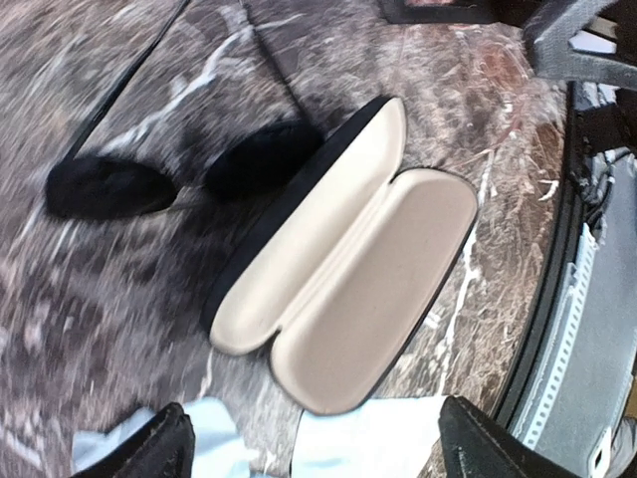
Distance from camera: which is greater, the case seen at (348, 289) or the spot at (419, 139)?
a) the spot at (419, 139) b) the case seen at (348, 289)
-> a)
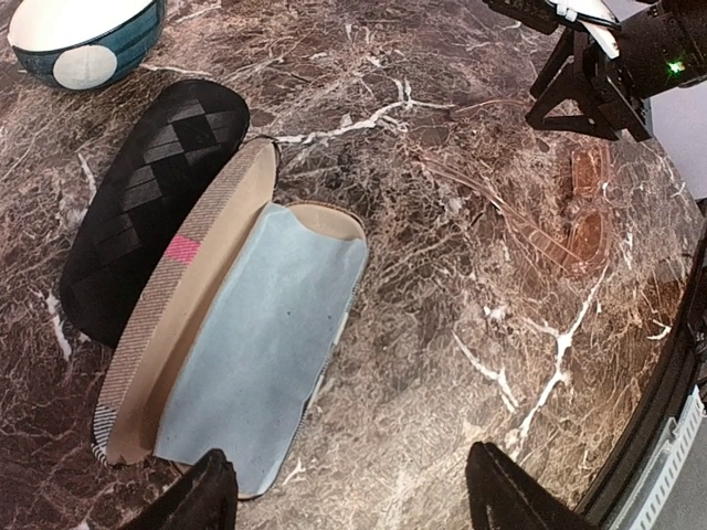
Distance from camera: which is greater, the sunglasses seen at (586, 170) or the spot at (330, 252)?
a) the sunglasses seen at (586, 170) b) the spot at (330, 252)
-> a)
